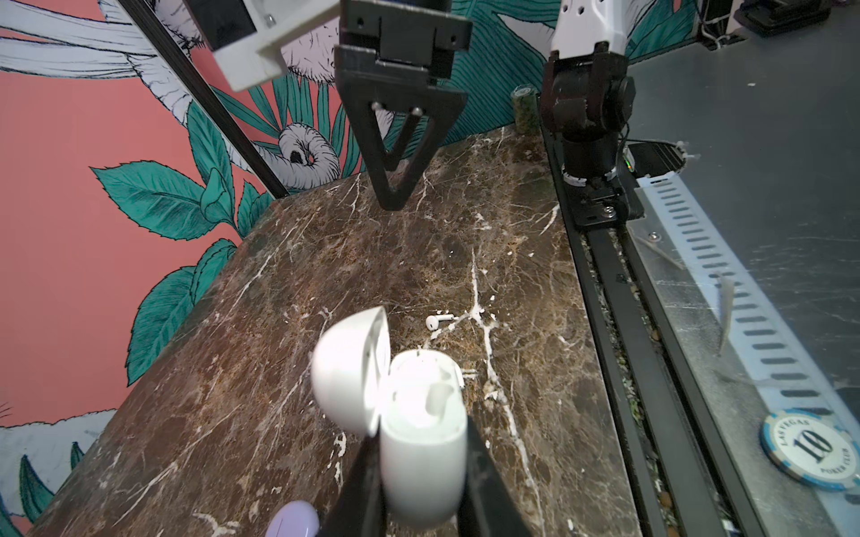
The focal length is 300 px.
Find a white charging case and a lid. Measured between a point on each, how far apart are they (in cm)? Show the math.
White charging case: at (419, 418), depth ≈ 6.8 cm
Lid: at (350, 360), depth ≈ 7.2 cm
Offset in the image plane ≈ 2.0 cm
Depth offset = 7.2 − 6.8 = 0.4 cm
Total distance = √(offset in the image plane² + depth offset²) = √(2.0² + 0.4²) = 2.0 cm
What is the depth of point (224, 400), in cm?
41.4
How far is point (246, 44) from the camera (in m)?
0.16
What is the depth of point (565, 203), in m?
0.41
